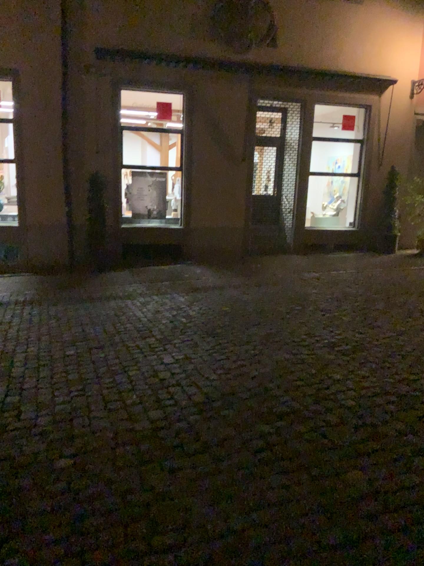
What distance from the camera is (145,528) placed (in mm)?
2221

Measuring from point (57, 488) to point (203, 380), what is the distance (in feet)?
5.61

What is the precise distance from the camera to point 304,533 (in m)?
2.17

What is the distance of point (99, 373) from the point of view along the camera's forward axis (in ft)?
13.9

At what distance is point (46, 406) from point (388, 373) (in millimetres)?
2859

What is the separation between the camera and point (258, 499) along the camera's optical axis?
2.41 metres

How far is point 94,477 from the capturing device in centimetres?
264

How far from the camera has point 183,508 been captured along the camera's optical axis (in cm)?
235

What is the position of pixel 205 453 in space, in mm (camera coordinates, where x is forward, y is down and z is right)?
(2863, 1077, -35)

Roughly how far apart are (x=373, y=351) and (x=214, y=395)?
6.16 feet

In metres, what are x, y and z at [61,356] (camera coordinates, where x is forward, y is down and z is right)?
(4.72, 0.80, -1.50)

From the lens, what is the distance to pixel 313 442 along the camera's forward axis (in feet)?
9.70

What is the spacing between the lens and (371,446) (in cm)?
289

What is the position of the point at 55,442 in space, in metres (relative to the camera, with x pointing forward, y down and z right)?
(3.05, 1.07, -1.01)

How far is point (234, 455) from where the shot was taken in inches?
111
